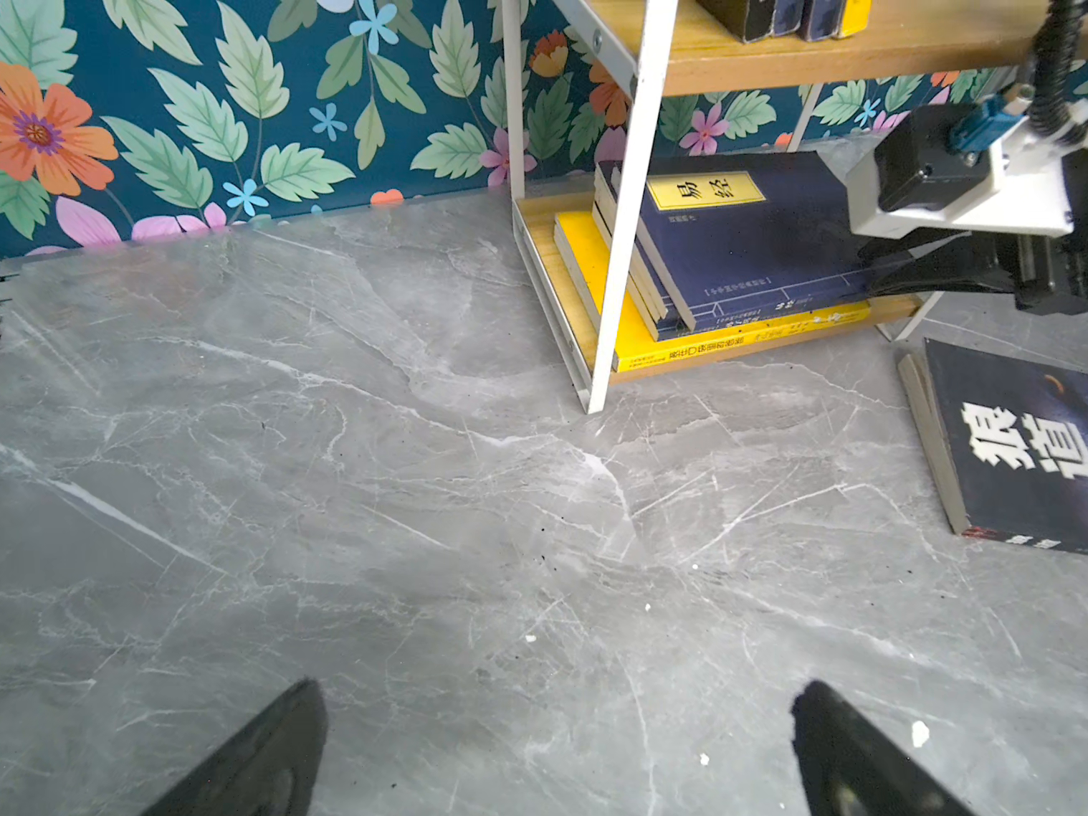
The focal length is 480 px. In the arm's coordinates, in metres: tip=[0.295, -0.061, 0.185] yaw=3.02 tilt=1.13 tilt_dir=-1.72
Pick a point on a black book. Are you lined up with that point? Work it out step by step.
Black book: at (1064, 460)
Spot straight below the gripper: (547, 778)
Gap right in the picture ≈ 0.372 m
Gap up in the picture ≈ 0.178 m
Picture right, in the arm's axes = (cos(yaw), sin(yaw)) = (cos(3.02), sin(3.02)) = (-0.993, 0.121)
Picture up, in the arm's axes = (-sin(yaw), cos(yaw)) = (-0.121, -0.993)
Move = gap right × picture right + gap up × picture up = 0.372 × (-0.993, 0.121) + 0.178 × (-0.121, -0.993) = (-0.391, -0.132) m
Target = tip + move = (0.295, -0.061) + (-0.391, -0.132) = (-0.096, -0.193) m
Distance to move = √((-0.391)² + (-0.132)²) = 0.413 m
Lined up (within 0.02 m)? 0.413 ≥ 0.02, so no
